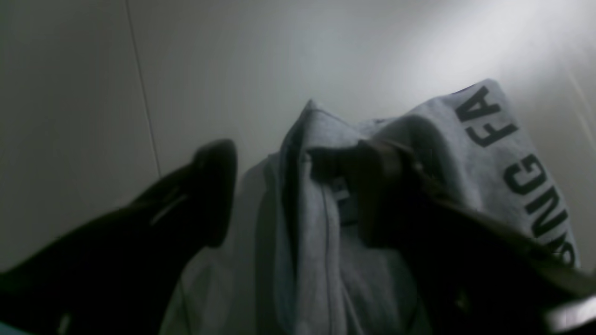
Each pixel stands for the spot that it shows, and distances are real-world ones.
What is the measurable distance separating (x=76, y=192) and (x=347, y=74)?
0.225 metres

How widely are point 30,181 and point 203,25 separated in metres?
0.171

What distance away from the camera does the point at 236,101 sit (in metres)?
0.201

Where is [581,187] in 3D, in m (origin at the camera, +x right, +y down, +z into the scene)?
(0.251, 0.016, 0.223)

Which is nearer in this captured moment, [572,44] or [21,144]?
[21,144]

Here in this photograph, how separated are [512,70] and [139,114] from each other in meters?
0.331

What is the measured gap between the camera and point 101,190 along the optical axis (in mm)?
179

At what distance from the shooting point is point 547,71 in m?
0.243

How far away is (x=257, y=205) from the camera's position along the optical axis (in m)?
0.190

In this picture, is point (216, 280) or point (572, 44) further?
point (572, 44)

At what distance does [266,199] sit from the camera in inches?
7.53

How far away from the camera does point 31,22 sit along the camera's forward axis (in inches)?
7.59

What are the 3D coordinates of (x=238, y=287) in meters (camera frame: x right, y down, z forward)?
(-0.046, 0.083, 0.179)

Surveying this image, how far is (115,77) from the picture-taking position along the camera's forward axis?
19.3 cm

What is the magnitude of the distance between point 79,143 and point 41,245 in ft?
0.241

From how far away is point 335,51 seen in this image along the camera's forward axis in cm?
21.9
